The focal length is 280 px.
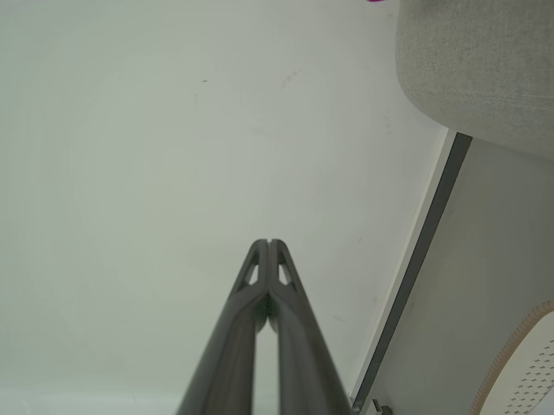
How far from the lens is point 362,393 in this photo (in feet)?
3.068

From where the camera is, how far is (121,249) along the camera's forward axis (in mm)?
685

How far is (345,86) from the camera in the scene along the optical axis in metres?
0.587

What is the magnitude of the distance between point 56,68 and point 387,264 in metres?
0.864

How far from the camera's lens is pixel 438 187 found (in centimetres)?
66.9

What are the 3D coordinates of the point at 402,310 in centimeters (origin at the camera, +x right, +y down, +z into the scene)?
(37.3, 31.0, 82.1)

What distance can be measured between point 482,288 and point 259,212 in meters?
0.511

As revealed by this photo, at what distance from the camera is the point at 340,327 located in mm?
829

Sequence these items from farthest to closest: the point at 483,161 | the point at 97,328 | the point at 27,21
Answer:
the point at 97,328
the point at 483,161
the point at 27,21

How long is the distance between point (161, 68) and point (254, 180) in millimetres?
282

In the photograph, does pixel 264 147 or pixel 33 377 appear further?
pixel 33 377

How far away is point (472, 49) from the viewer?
0.733 ft

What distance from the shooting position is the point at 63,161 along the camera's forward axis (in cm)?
59.5

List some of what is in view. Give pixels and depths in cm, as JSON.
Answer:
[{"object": "basket", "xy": [538, 346], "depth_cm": 33.1}]

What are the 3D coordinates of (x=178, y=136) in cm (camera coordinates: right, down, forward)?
(-21.1, -14.8, 59.9)

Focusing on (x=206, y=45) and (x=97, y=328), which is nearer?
(x=206, y=45)

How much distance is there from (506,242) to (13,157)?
1.030 meters

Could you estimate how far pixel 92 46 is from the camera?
0.526 meters
